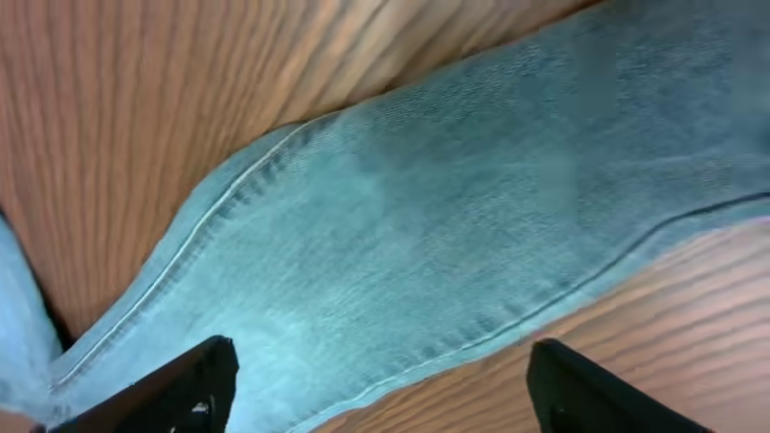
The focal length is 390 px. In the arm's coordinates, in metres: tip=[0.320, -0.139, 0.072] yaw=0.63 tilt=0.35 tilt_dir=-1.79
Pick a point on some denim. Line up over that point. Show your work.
Denim: pixel (457, 205)
Where the gripper would land: (435, 185)
Error right in the image ≈ 0.010 m
Error up in the image ≈ -0.008 m
Image right, in the arm's axes = (cos(yaw), sin(yaw)) = (cos(0.63), sin(0.63)) = (0.808, 0.589)
Image up, in the arm's axes = (-sin(yaw), cos(yaw)) = (-0.589, 0.808)
Move = error right × image right + error up × image up = 0.010 × (0.808, 0.589) + (-0.008) × (-0.589, 0.808) = (0.013, -0.001) m
Goal = tip + move = (0.320, -0.139) + (0.013, -0.001) = (0.333, -0.140) m
Length of the move = √(0.013² + (-0.001)²) = 0.013 m
Lined up to begin with (within 0.02 m)? 0.013 < 0.02, so yes
